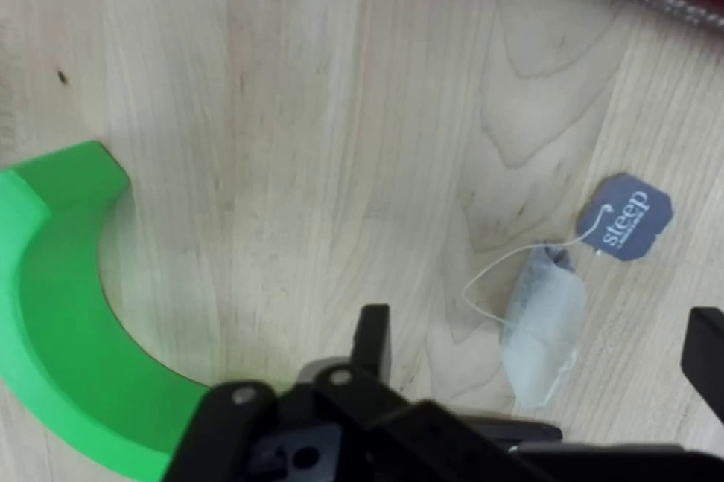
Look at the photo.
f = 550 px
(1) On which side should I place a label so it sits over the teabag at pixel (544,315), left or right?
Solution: Right.
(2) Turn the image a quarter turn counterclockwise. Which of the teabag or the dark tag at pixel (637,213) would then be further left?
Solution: The dark tag.
